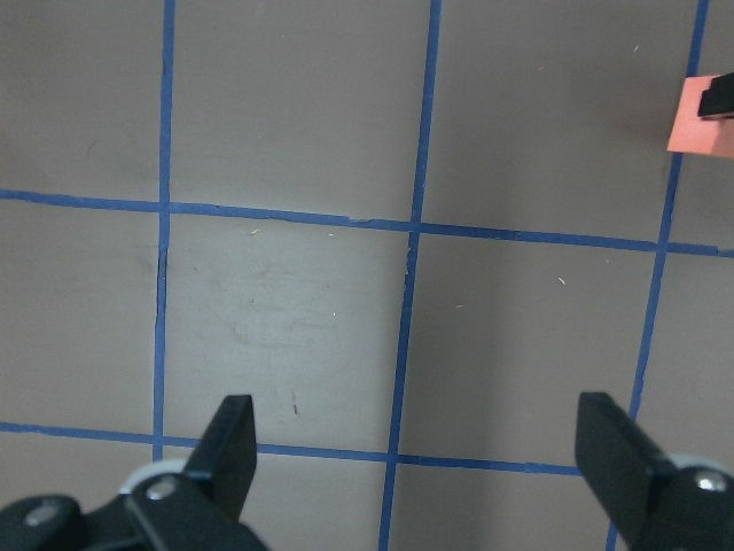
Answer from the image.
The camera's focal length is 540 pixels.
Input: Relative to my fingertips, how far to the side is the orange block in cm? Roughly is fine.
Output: 24 cm to the right
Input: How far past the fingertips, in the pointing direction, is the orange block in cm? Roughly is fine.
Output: 29 cm
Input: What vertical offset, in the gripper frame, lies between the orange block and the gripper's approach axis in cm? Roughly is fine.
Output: 9 cm up
